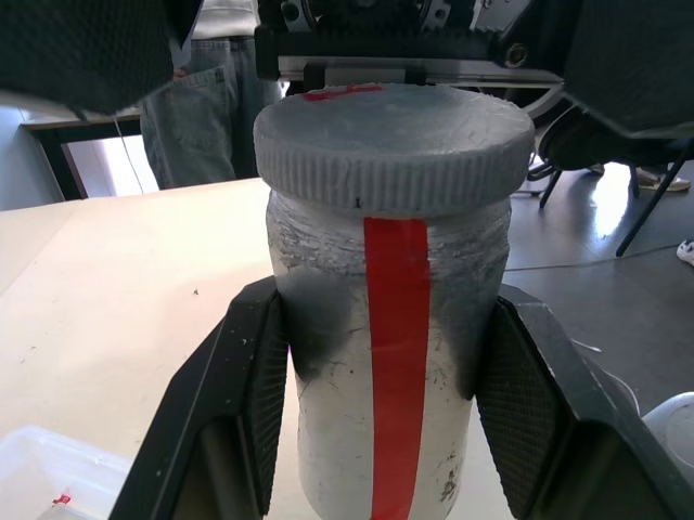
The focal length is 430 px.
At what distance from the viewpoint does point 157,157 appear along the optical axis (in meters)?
0.902

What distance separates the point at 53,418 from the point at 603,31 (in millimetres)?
327

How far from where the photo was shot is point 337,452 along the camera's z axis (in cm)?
8.7

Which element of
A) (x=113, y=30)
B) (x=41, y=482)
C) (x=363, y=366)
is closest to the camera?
(x=113, y=30)

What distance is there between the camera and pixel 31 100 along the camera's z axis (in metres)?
0.048

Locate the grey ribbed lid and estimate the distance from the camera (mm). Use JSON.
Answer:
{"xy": [394, 146], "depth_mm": 60}

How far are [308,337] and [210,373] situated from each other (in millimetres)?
19

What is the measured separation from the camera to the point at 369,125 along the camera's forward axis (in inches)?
2.62

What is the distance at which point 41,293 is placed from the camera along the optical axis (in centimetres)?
41.4

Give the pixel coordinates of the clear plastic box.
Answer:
(45,478)

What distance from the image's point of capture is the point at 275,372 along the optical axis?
0.077m

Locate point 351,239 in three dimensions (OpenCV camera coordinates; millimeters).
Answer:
(1, -3, 64)

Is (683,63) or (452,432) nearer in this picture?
(683,63)

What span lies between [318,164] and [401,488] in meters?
0.068

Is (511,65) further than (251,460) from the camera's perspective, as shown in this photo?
Yes

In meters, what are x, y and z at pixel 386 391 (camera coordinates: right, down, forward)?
(0.007, 0.023, 0.076)

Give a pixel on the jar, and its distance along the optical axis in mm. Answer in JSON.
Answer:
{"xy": [396, 356], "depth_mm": 72}

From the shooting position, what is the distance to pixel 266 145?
0.213 ft

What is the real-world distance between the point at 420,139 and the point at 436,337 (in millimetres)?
32

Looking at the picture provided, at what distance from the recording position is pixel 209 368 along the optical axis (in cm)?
6.5
